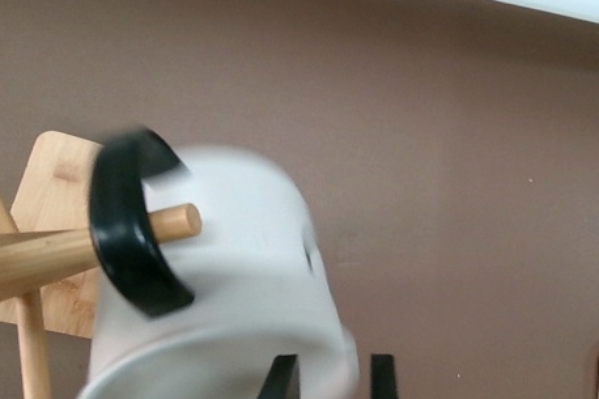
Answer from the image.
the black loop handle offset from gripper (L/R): 1.9 inches to the left
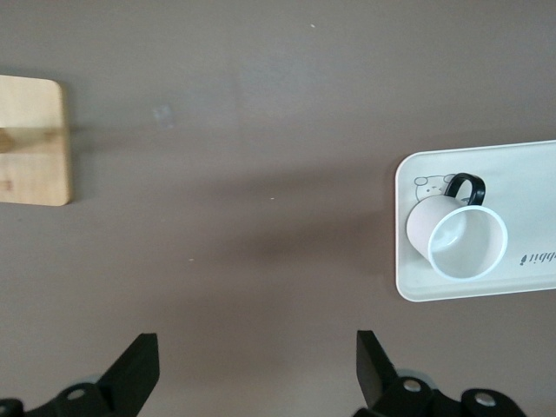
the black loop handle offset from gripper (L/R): 9.4 inches to the right
